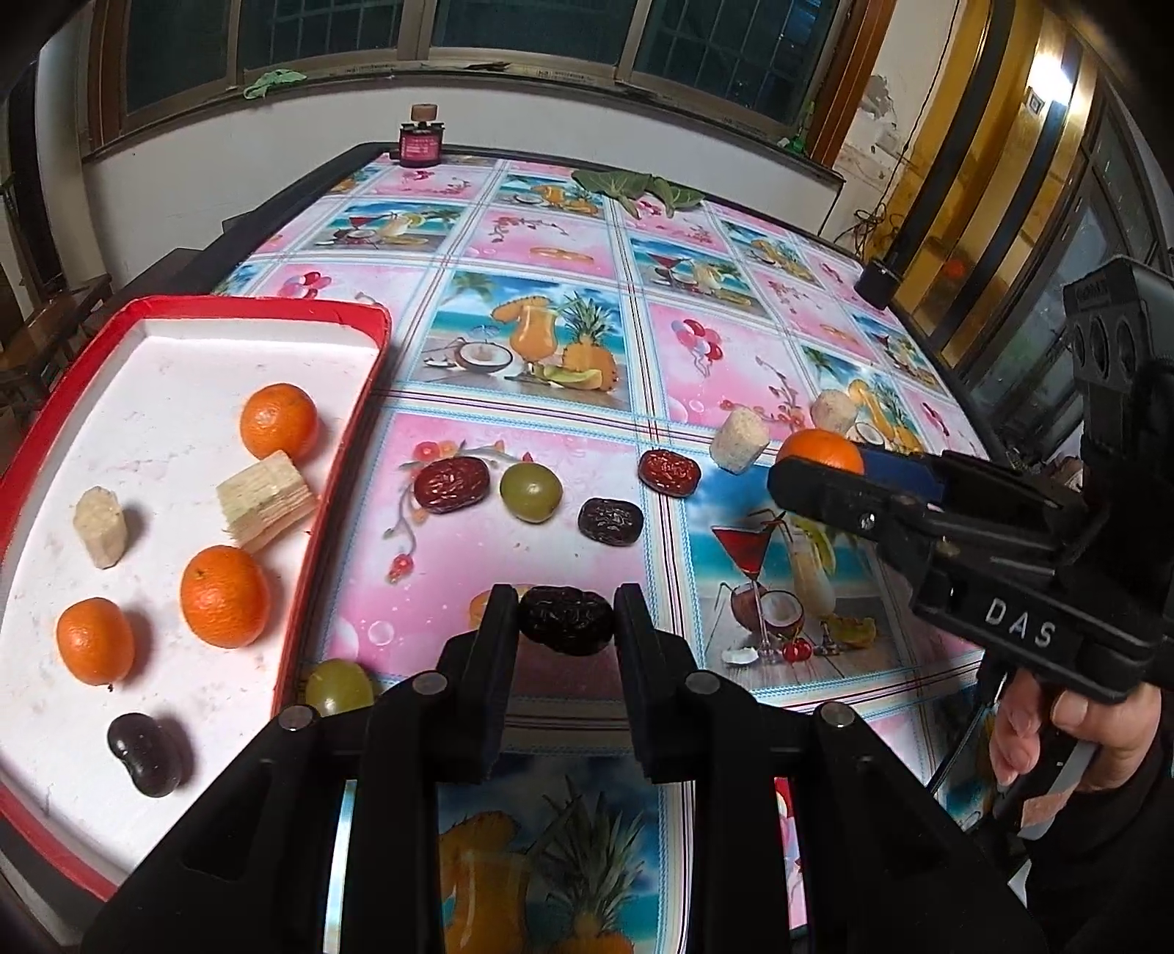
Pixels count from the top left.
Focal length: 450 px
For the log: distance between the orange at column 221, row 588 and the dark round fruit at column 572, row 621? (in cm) 11.3cm.
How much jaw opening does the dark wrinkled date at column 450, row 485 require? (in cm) 2.1cm.
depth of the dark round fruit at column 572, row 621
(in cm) 11.4cm.
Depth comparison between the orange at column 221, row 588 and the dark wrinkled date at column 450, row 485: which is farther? The dark wrinkled date.
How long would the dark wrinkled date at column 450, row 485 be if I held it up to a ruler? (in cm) 3.2cm.
